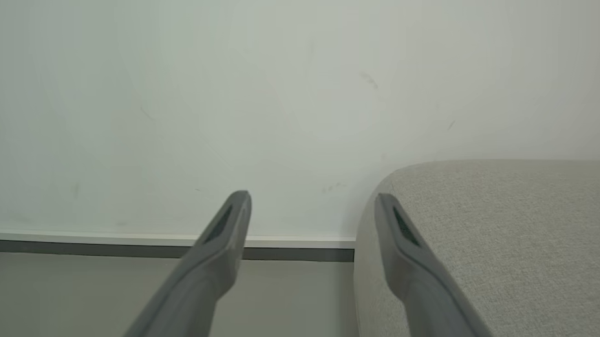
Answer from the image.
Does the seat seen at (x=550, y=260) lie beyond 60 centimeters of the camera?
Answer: Nope.
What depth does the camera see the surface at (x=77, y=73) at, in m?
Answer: 0.598 meters.
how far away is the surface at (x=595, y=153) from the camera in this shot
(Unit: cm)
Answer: 58.2 centimeters.
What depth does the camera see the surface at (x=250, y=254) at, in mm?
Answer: 768 millimeters.
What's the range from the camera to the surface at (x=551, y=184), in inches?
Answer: 14.1 inches.
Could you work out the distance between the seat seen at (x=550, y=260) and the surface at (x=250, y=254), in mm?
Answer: 628 millimeters.
